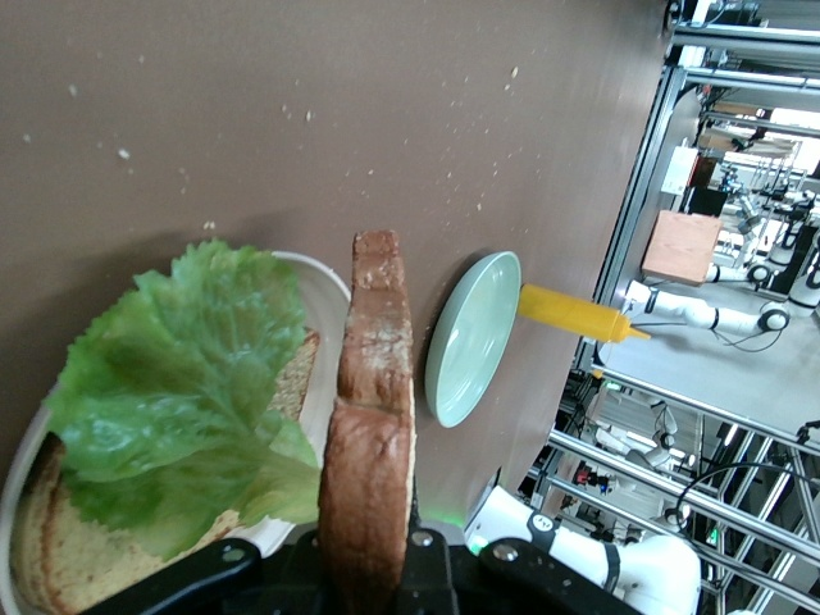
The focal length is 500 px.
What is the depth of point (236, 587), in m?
0.104
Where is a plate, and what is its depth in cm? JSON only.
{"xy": [468, 342], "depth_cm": 56.3}
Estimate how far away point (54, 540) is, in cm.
17.0
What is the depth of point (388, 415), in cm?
10.3
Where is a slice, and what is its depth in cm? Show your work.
Location: (365, 492)
Opposite edges: (331, 418), (414, 426)
Size in pixels = sqrt((414 - 331)^2 + (426 - 418)^2) = 83 px
Real size ≈ 1.7 cm
Depth = focal length * real size / size in pixels = 500 * 1.7 / 83 = 10.2 cm
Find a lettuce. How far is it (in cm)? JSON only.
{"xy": [160, 396], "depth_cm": 16.6}
